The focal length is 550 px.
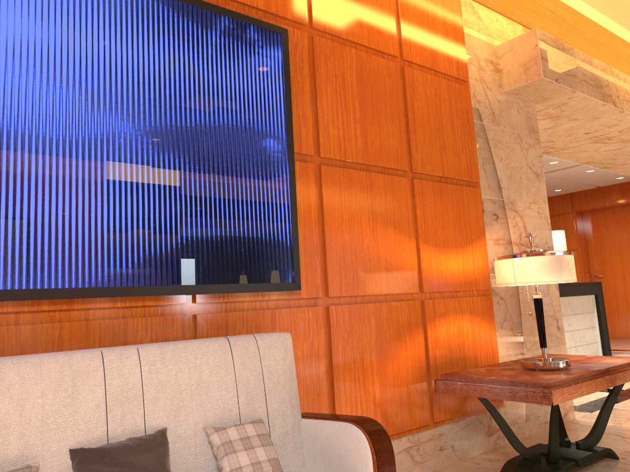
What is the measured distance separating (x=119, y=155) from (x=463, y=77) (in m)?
2.83

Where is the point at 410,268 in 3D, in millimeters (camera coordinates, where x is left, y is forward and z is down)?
(-607, 3459, 347)

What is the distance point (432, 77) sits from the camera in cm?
394

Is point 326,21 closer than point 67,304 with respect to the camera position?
No

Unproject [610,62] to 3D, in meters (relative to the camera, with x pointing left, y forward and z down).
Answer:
(-3.34, 6.16, -1.71)

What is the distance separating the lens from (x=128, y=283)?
2.27 m

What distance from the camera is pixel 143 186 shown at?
2378 millimetres

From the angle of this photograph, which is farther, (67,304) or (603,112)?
(603,112)

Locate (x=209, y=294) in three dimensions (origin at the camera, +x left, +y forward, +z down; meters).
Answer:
(0.49, 2.55, 0.37)

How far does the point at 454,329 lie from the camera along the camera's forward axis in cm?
364

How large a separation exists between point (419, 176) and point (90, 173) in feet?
7.20

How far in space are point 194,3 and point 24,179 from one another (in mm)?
1204

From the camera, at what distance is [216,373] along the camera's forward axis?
7.20 feet

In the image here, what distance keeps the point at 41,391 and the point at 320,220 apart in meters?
1.68

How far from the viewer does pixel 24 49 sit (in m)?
2.16

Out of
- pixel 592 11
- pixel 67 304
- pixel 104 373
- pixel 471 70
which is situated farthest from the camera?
pixel 592 11

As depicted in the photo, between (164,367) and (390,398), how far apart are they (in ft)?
5.13

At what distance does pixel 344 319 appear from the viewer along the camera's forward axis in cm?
304

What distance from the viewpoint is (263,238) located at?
273cm

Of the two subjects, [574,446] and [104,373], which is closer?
[104,373]

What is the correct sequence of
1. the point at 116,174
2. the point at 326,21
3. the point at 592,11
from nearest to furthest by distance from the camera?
the point at 116,174 → the point at 326,21 → the point at 592,11

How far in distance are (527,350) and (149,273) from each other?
3124 mm

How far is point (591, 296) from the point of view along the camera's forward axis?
8.35m
